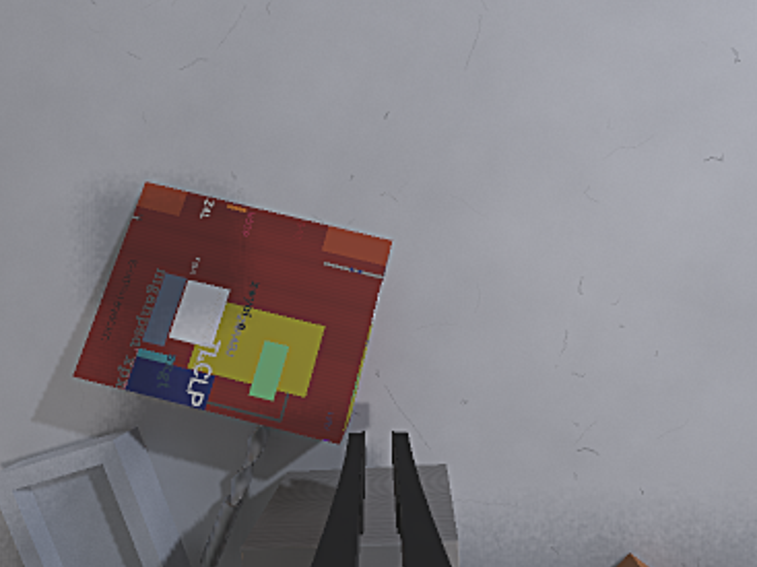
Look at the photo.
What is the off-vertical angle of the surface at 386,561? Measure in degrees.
90
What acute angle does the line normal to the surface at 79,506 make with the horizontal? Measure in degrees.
90
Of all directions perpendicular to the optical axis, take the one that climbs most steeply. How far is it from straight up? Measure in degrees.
85
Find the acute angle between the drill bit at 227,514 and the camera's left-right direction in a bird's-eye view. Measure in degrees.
67
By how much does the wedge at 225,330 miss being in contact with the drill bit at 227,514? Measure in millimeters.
6
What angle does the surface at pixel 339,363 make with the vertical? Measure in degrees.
72
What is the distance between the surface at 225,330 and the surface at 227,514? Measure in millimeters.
80
